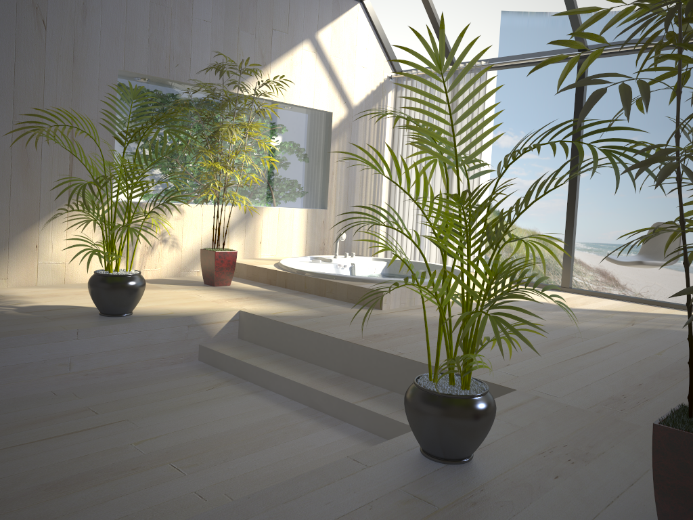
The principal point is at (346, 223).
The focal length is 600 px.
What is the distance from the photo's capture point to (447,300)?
1.64 metres

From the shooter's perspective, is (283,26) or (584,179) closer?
(283,26)

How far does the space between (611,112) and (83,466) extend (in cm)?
1471

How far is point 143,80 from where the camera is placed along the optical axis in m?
4.57

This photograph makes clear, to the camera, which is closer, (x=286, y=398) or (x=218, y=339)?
(x=286, y=398)

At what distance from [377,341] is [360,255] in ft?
10.6

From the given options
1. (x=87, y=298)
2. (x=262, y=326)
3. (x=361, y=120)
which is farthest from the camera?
(x=361, y=120)

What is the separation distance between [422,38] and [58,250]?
3.53 m

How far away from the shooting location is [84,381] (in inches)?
117

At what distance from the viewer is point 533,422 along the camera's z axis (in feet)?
6.62

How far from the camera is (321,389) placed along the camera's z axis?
2.76 metres

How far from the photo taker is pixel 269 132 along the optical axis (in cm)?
548

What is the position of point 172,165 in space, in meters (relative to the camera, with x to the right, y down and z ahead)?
(-1.40, -0.47, 4.80)

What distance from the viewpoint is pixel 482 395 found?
163 centimetres

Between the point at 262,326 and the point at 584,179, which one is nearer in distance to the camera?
the point at 262,326

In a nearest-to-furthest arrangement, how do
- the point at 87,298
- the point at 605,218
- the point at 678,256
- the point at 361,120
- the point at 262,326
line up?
the point at 678,256 → the point at 262,326 → the point at 87,298 → the point at 361,120 → the point at 605,218

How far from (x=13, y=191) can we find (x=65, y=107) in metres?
0.67

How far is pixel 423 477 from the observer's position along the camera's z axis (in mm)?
1564

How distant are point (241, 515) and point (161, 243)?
365 cm

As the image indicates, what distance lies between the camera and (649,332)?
3.69 meters

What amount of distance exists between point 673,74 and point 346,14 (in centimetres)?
508

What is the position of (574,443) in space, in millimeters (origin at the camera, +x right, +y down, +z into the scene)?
(706, 679, 1851)

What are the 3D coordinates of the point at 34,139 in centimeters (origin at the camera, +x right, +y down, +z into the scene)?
(-208, -57, 401)
